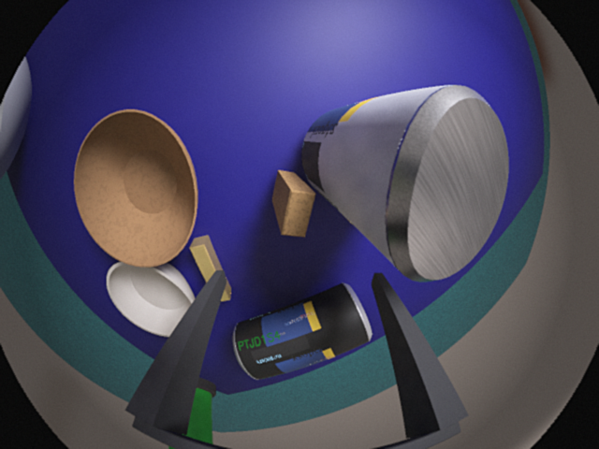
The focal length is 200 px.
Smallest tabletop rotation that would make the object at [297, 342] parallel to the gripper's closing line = 21°
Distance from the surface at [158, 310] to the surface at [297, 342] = 0.153 meters
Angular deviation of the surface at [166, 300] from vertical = 90°
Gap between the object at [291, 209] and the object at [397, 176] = 0.007 meters
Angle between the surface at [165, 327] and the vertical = 21°
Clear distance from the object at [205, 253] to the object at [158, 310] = 0.017 meters
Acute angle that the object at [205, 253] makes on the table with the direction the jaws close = 80°
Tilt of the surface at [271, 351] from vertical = 44°
